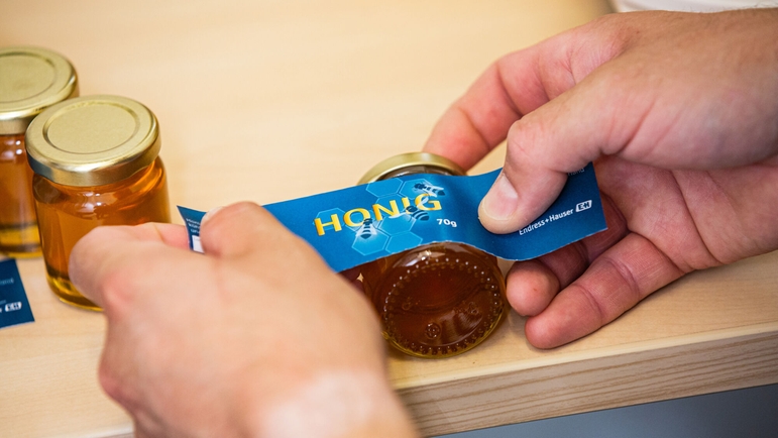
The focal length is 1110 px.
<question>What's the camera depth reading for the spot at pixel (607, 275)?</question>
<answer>Looks like 40.1 centimetres.</answer>
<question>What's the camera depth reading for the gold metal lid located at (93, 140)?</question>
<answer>Looks like 38.1 centimetres.</answer>
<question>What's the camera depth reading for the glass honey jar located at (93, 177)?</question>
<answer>Looks like 37.1 centimetres.</answer>
